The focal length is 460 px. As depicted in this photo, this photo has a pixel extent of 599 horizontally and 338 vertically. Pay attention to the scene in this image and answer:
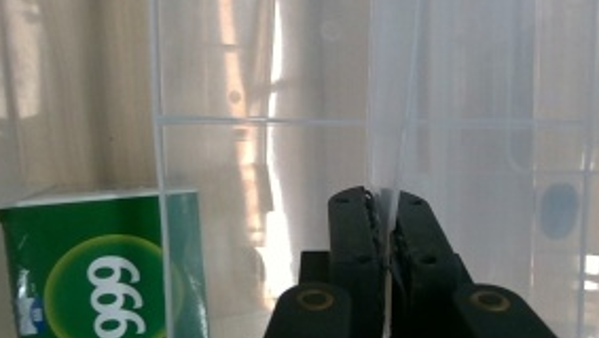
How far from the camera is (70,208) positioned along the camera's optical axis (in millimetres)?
187

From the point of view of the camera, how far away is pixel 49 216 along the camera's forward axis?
0.605 ft

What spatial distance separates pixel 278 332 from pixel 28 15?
9.96 inches

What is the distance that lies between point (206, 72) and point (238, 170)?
0.188 feet

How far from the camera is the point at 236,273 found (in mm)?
266

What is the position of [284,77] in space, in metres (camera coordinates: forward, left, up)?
(0.265, 0.008, 0.052)

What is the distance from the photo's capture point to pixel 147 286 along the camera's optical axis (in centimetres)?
19.5

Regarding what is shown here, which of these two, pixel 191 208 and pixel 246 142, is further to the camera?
pixel 246 142

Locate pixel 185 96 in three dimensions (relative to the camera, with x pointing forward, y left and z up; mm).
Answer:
(266, 63, 41)

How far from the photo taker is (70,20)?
25.9 centimetres

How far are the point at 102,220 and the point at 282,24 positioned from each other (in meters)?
0.144

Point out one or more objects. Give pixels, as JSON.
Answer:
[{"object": "raised lid", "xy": [479, 70]}]

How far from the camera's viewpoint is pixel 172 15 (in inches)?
10.51

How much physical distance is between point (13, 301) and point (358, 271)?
0.161 meters

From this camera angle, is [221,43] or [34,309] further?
[221,43]

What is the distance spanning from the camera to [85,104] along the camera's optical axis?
26.3 centimetres

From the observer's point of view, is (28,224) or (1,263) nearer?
(28,224)

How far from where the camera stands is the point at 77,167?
0.861 ft
